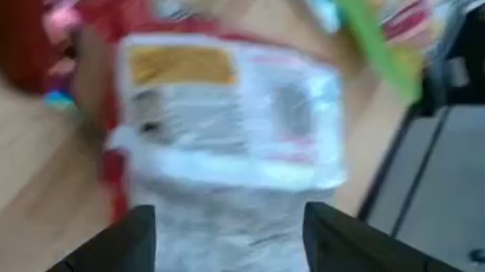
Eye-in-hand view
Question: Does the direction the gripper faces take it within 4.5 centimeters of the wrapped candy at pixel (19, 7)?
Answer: No

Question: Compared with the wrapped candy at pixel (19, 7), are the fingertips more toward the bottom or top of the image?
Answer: Bottom

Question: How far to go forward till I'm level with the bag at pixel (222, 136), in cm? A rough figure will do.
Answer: 4

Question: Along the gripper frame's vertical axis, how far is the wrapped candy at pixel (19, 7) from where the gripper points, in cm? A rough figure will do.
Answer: up: 5

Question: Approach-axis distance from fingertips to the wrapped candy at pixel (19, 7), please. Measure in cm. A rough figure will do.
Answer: 3

